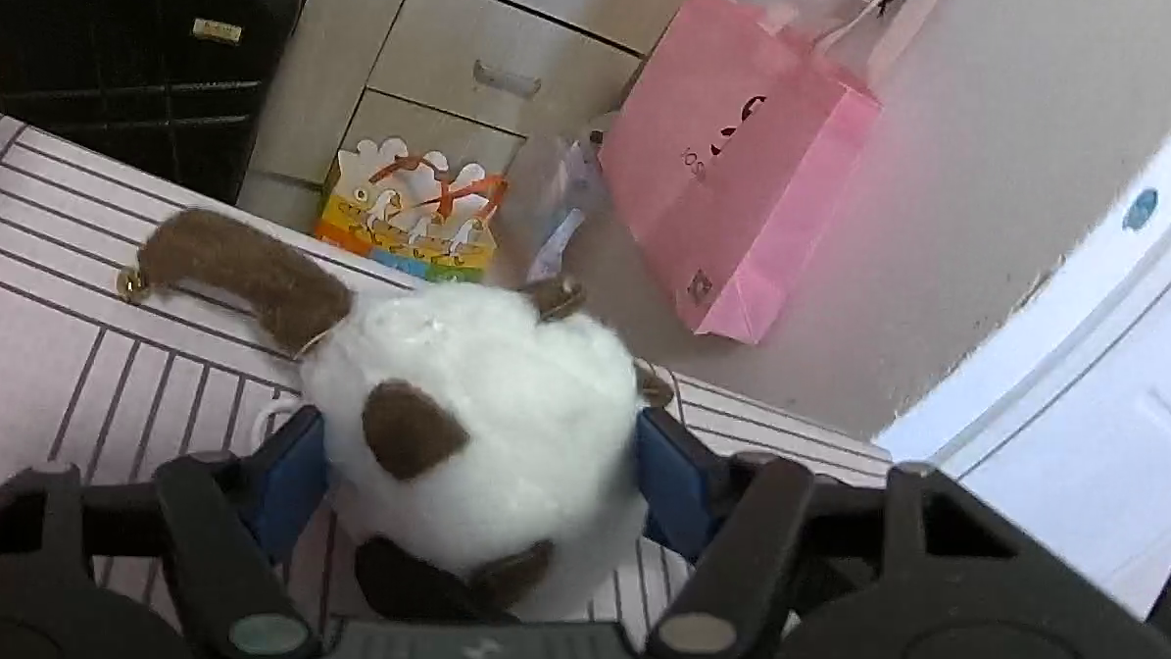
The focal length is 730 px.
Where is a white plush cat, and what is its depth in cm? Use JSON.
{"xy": [481, 402], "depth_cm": 13.4}
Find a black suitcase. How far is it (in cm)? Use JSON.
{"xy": [119, 39], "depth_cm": 62.2}
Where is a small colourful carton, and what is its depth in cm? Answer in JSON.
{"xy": [413, 216], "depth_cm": 98.1}
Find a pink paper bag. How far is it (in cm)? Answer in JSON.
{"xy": [746, 177], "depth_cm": 62.2}
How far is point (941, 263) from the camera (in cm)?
48.7
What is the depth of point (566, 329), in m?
0.15
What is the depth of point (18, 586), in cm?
5.8
